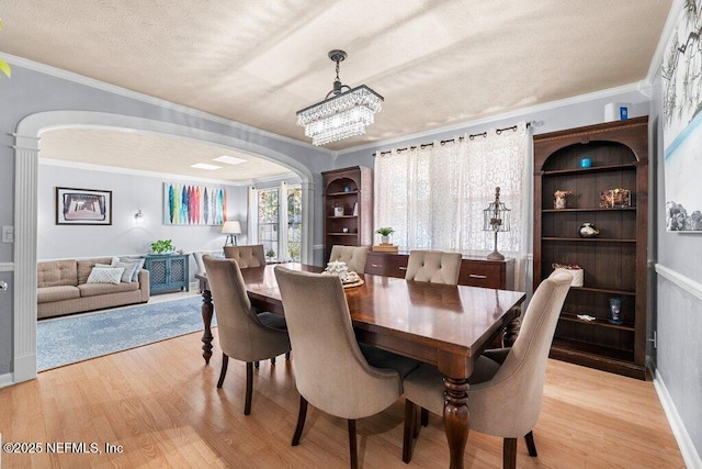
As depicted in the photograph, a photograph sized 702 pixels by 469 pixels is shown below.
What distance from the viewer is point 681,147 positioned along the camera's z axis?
5.80ft

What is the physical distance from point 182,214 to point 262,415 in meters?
5.96

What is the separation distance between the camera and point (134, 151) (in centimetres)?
483

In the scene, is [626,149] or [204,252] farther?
[204,252]

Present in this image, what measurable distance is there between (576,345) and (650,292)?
77 centimetres

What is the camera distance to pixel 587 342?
10.5 feet

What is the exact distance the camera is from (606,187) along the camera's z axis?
3.11 metres

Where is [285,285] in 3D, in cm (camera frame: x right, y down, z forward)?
(-32, 25, 160)

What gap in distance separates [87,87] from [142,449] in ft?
9.64

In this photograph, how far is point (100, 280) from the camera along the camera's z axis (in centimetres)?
509

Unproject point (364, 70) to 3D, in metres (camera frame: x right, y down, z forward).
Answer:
(0.11, -1.34, 2.66)

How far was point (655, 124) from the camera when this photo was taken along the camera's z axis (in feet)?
8.94

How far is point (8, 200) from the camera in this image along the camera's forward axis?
98.9 inches

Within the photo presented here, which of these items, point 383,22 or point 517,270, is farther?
point 517,270

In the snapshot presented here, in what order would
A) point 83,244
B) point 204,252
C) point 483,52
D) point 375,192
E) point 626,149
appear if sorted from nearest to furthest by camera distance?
point 483,52, point 626,149, point 375,192, point 83,244, point 204,252

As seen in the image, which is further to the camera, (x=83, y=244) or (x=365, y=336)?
(x=83, y=244)

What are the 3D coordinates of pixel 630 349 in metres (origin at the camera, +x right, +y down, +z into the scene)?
(2.58, 1.06, 2.99)

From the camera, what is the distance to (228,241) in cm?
792

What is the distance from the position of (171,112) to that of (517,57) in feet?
10.7

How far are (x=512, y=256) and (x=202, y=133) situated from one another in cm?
372

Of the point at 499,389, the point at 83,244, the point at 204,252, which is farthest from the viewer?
the point at 204,252

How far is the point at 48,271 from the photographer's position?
4.86 m

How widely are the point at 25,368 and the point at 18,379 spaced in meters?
0.08
